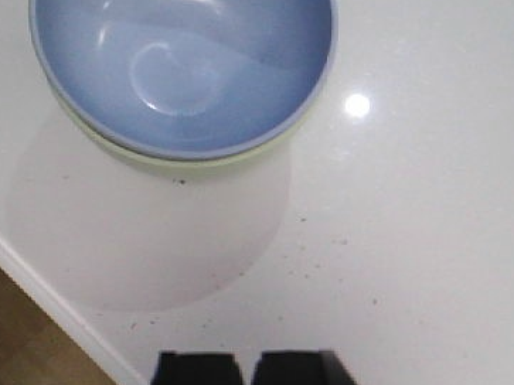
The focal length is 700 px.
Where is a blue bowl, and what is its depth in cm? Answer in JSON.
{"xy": [180, 14], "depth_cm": 36.7}
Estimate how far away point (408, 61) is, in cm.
39.4
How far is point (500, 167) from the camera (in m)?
0.37
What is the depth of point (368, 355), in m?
0.33
